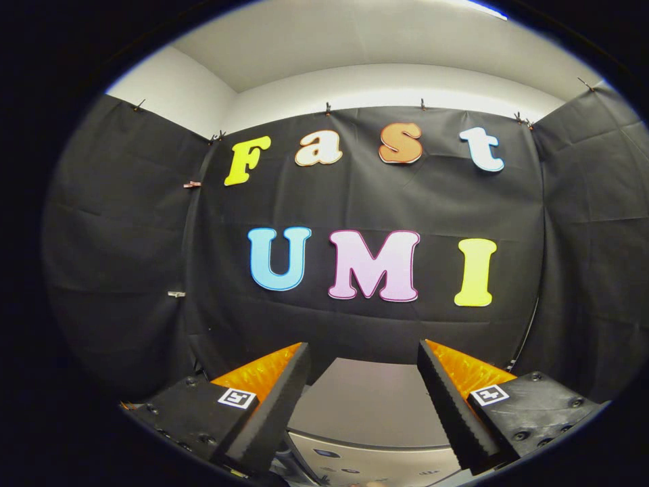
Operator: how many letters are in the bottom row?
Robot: There are three letters in the bottom row.
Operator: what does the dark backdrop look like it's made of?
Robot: It looks like black fabric.
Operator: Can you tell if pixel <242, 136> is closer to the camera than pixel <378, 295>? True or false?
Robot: False
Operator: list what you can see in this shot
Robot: Colorful cutout letters, a black backdrop with clips, two gripper jaws with square markers, a boxy light-colored object below, and a pale wall and ceiling.
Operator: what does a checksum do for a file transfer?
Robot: It lets you check whether the data got corrupted or changed along the way.
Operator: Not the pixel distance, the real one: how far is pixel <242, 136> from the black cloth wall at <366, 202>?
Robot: 1.013 meters or so.
